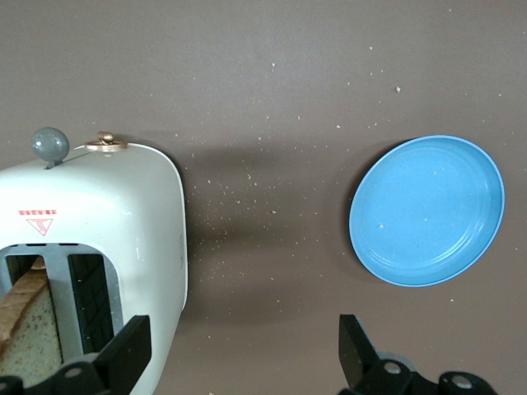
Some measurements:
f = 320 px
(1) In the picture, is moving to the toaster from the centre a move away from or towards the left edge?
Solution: towards
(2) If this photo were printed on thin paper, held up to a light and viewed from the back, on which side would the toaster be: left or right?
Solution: right
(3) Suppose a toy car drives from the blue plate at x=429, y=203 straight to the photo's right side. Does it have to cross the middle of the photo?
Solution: no
